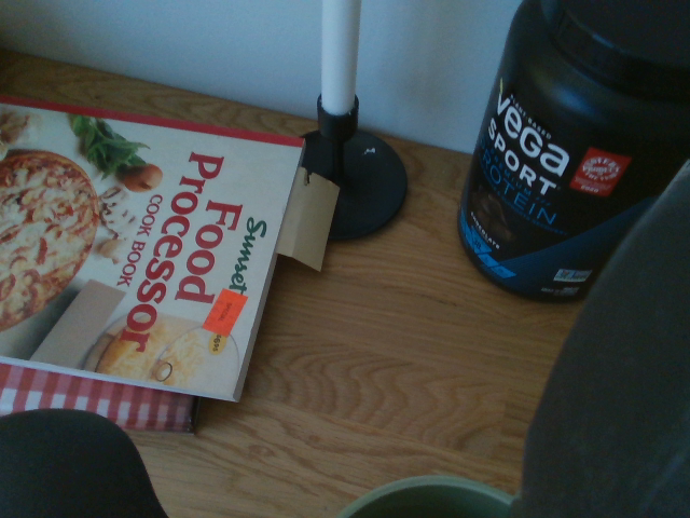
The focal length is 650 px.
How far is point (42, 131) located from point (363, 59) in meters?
0.234

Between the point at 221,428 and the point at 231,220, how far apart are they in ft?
0.438

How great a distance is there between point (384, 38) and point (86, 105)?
9.92 inches

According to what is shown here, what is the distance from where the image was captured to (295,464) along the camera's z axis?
39.4 cm

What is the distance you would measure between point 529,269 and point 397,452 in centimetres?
13.8

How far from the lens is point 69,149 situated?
0.462m

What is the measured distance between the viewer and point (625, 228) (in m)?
0.343

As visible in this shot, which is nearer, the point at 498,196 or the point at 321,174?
the point at 498,196

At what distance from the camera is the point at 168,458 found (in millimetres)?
396

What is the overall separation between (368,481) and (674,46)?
279 mm

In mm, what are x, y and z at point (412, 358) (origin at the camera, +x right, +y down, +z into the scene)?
(43, 69, 425)

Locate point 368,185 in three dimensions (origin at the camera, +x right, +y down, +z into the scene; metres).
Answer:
(0.016, -0.050, 0.476)

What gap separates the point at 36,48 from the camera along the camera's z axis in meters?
0.546

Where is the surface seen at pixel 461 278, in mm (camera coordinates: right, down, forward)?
(80, 18, 452)

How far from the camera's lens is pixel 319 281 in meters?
0.450

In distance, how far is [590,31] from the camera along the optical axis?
26.1cm

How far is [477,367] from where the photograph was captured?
0.422 m

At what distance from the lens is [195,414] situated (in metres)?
0.394

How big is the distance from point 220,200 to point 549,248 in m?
0.215
